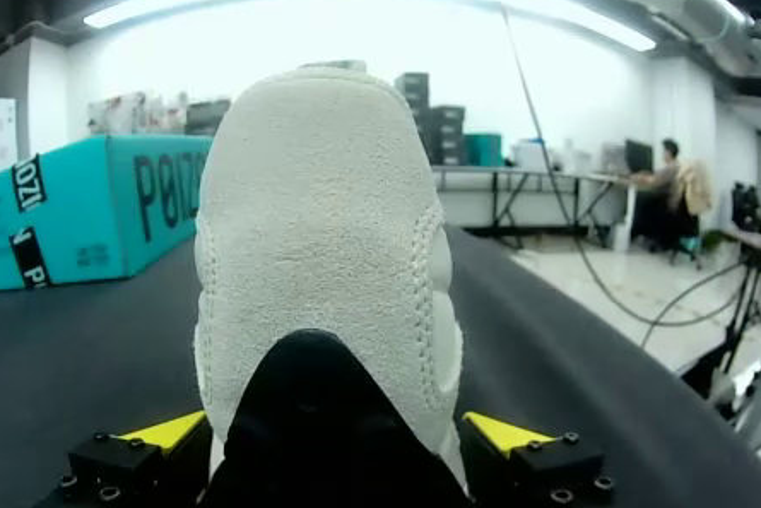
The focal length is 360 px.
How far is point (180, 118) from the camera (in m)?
2.80
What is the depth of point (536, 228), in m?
3.30
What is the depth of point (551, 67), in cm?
265.6
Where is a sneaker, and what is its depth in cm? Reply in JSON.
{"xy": [322, 224], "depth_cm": 7.2}
